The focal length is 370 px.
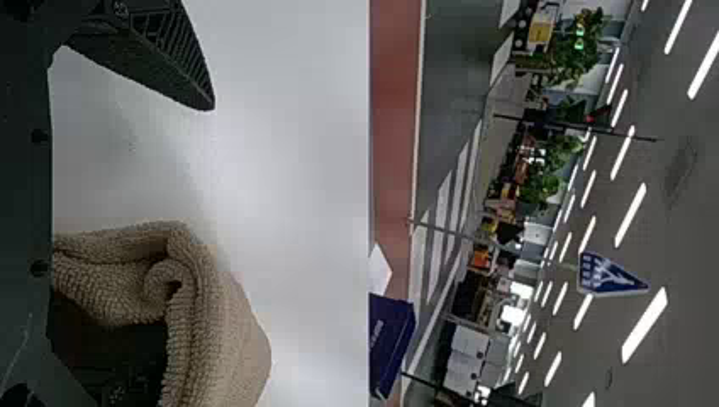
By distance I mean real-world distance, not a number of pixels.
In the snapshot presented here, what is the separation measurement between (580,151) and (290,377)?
11567 millimetres

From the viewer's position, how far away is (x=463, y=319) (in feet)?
27.475

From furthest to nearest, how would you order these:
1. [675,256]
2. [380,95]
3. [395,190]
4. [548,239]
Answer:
[548,239] → [675,256] → [395,190] → [380,95]

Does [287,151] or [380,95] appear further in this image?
[380,95]

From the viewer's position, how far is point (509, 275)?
8.933 meters

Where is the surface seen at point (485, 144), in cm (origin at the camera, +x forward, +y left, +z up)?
(690.1, -237.1, 107.2)

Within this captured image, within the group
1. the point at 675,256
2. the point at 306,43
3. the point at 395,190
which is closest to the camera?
the point at 306,43

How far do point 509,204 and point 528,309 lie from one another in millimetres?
2556

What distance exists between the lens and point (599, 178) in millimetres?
8313

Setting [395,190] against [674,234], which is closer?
[395,190]

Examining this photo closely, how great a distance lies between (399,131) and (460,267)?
5602 millimetres

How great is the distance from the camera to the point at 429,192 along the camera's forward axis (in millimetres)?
4315

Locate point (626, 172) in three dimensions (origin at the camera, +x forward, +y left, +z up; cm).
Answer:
(673.4, -493.9, 55.2)

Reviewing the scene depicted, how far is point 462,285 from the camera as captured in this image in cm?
878.0

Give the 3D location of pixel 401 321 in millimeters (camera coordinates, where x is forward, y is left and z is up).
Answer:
(2184, -245, -712)

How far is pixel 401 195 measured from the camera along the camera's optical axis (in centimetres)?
343.1

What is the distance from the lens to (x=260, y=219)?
0.308 metres

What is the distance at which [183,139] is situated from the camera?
222 millimetres

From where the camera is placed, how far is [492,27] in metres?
5.246

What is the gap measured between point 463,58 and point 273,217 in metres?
4.410

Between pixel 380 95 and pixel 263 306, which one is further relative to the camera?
pixel 380 95

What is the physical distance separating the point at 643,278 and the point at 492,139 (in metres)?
3.595

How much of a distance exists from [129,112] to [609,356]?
5.968 m
